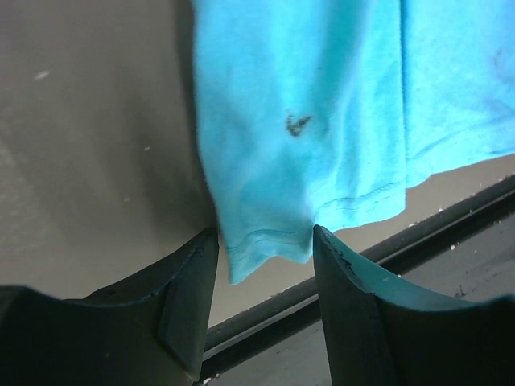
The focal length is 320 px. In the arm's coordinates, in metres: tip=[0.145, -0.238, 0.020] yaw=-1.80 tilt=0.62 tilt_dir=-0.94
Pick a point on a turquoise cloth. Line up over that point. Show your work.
Turquoise cloth: pixel (335, 102)
Going straight down, the gripper lands at: (262, 232)
Offset right in the picture ≈ 0.031 m
Offset up in the picture ≈ 0.058 m
Picture right, in the arm's axes = (cos(yaw), sin(yaw)) = (cos(-1.80), sin(-1.80)) = (-0.227, -0.974)
Picture up, in the arm's axes = (-sin(yaw), cos(yaw)) = (0.974, -0.227)
Move = offset right × picture right + offset up × picture up = 0.031 × (-0.227, -0.974) + 0.058 × (0.974, -0.227) = (0.049, -0.043) m
New position = tip + move = (0.145, -0.238) + (0.049, -0.043) = (0.194, -0.281) m
Distance to move = √(0.049² + (-0.043)²) = 0.065 m
Already lined up (within 0.02 m)? 0.065 ≥ 0.02, so no
